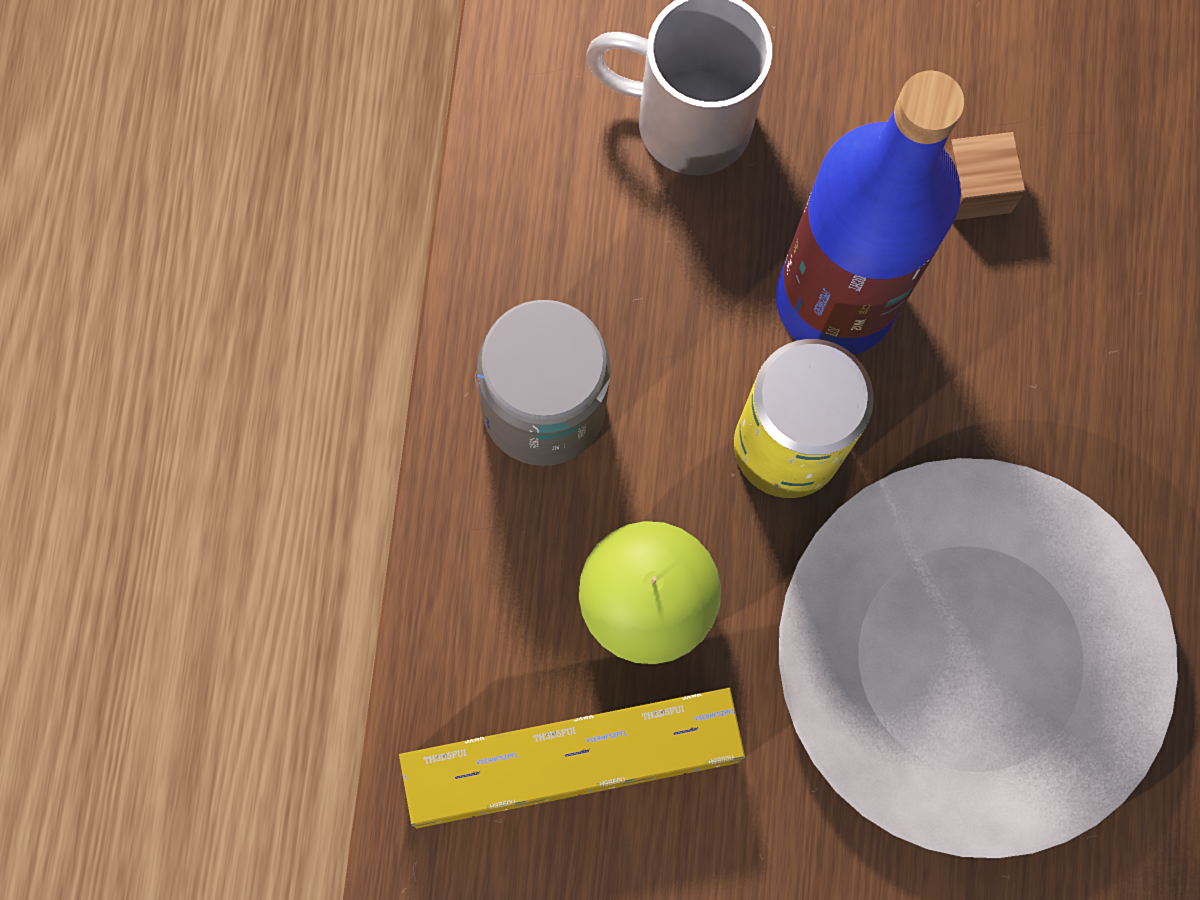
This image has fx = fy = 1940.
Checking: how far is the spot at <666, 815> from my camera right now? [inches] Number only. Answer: 44.3
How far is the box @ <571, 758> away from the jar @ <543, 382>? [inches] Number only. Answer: 8.3
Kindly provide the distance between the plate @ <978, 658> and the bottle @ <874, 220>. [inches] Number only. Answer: 11.8
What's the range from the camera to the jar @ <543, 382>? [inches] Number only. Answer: 42.2
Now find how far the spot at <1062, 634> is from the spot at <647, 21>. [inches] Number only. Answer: 18.3
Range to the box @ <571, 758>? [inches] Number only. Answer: 42.8
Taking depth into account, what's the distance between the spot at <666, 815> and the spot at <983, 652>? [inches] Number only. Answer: 8.3
